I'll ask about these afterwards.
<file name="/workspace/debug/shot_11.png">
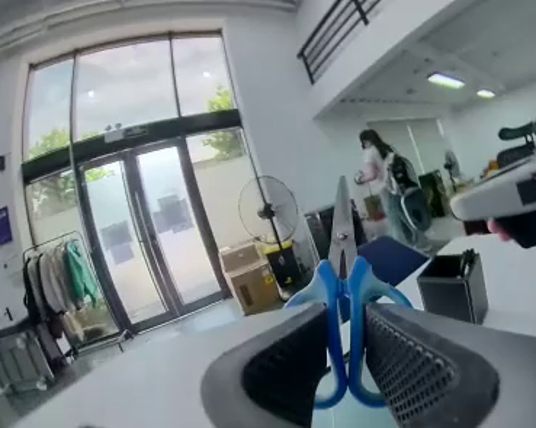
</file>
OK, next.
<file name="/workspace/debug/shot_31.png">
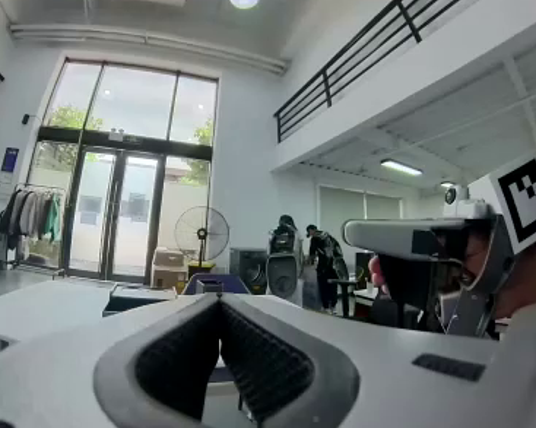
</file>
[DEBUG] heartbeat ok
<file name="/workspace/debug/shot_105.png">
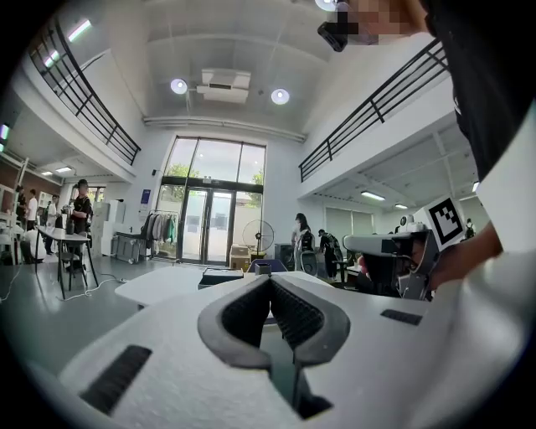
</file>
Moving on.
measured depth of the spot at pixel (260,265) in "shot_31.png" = 383 cm
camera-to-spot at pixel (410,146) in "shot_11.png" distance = 471 cm
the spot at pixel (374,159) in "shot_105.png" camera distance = 189 cm
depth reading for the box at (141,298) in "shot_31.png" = 71 cm
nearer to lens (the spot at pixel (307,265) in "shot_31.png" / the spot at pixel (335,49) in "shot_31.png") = the spot at pixel (335,49) in "shot_31.png"
